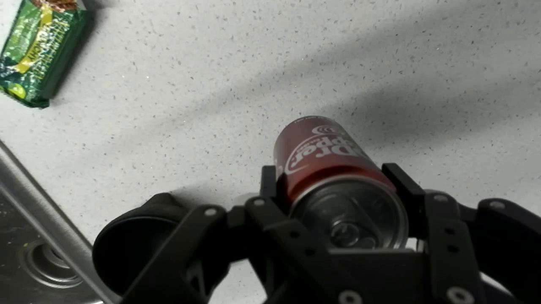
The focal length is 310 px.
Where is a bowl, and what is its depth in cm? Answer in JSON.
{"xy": [130, 249], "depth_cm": 30.9}
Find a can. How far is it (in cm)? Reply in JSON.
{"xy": [323, 147], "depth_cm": 15.0}
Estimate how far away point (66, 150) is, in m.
0.32
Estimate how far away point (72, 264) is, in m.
0.39
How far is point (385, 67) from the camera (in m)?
0.28
